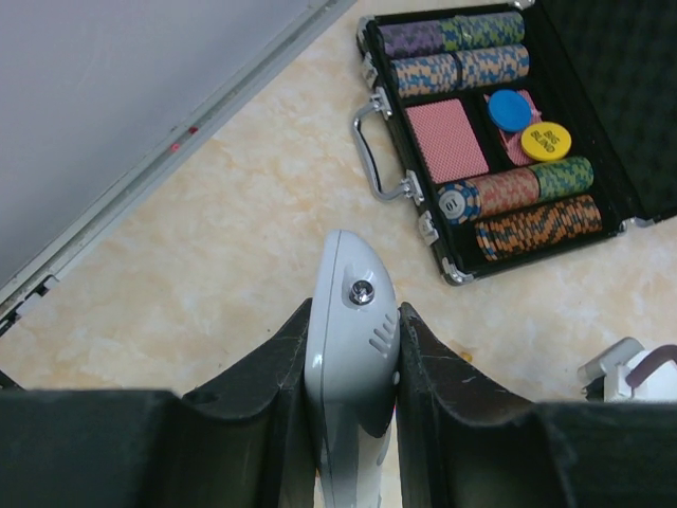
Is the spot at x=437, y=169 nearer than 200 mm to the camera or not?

Nope

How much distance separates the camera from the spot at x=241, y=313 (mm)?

Looks like 408 mm.

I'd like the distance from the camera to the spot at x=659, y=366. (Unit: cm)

27.1 cm from the camera.

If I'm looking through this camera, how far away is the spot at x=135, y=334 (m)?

Estimated at 0.389 m.

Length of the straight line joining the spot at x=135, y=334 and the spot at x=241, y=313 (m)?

approx 0.088 m

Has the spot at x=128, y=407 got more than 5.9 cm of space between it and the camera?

Nope

